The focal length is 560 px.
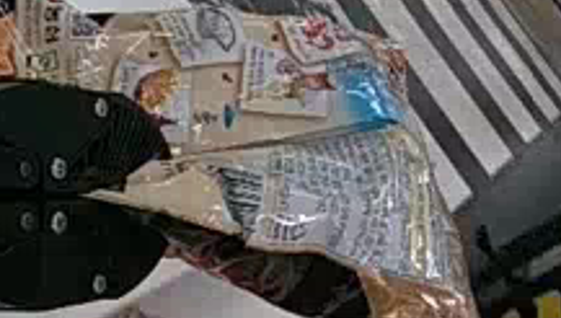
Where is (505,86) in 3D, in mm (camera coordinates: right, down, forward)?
(1701, -548, 4110)

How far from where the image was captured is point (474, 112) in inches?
131.09

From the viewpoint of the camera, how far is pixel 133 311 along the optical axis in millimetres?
382

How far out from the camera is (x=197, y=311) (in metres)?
0.454

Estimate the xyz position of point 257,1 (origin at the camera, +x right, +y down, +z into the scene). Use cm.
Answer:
(-8.6, -64.2, 236.2)

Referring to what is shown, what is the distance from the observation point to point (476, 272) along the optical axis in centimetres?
217.3

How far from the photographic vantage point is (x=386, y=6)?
333.1 centimetres

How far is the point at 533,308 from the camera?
206.7 cm

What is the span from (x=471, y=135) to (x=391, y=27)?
0.773 m

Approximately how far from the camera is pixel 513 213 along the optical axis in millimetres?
2886

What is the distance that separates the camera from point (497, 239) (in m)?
2.581

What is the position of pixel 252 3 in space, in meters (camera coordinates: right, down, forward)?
(-0.105, -0.620, 2.321)

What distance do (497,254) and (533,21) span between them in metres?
4.794

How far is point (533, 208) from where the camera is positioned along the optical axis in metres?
3.112
